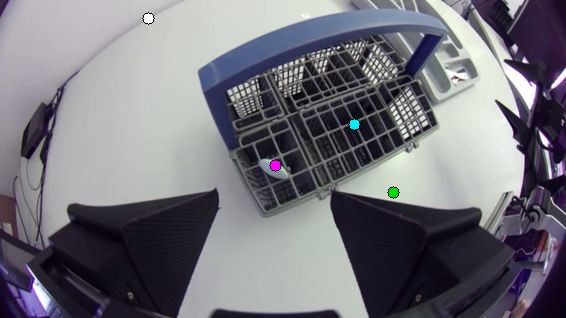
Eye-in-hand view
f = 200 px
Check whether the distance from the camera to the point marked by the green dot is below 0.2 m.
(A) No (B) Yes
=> (A)
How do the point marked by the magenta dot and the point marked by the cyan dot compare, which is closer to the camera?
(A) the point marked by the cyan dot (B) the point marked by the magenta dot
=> (B)
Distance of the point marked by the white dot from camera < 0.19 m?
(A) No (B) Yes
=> (A)
